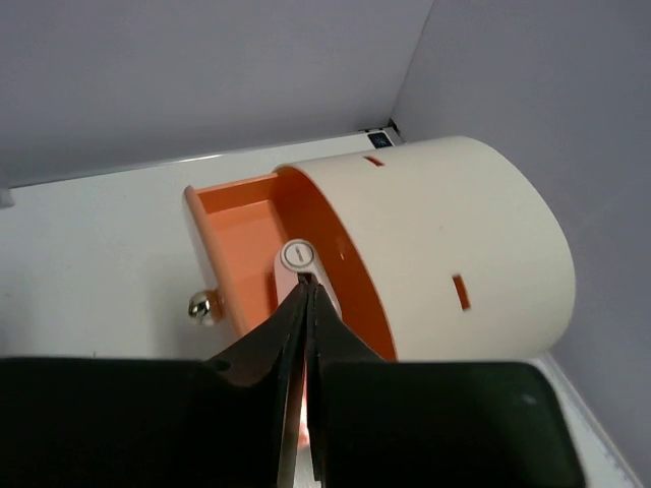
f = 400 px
Estimate the camera's range to the point at [322, 88]. In inches, please.
=> 25.2
From the camera, how far is the point at [532, 251]? In inches, please.
=> 10.9
Please compute the straight-line distance between the point at [396, 197] and the point at [532, 251]. In inches, please.
=> 4.1
Which is nearest the camera out of the point at [306, 110] and the point at [398, 305]?
=> point at [398, 305]
Determine the additional camera distance of the point at [241, 40] over the point at [396, 197]. In inches, please.
=> 10.3
Range to the point at [603, 363]? In inches, please.
=> 18.2
